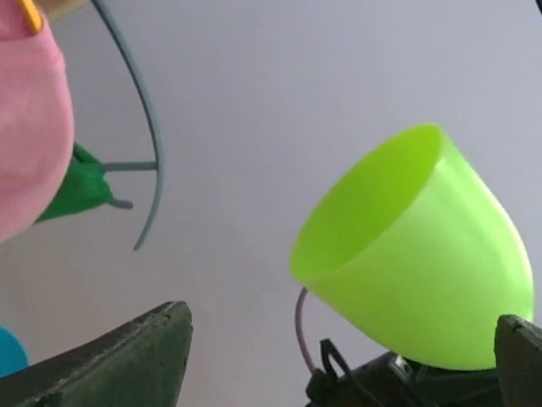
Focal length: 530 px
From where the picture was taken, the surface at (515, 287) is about 19.7 cm away.
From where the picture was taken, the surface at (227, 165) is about 77.0 cm away.
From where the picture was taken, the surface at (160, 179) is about 43.9 cm away.
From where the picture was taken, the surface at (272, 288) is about 77.1 cm away.
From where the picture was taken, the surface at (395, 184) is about 21.6 cm away.
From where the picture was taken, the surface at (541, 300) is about 71.7 cm away.
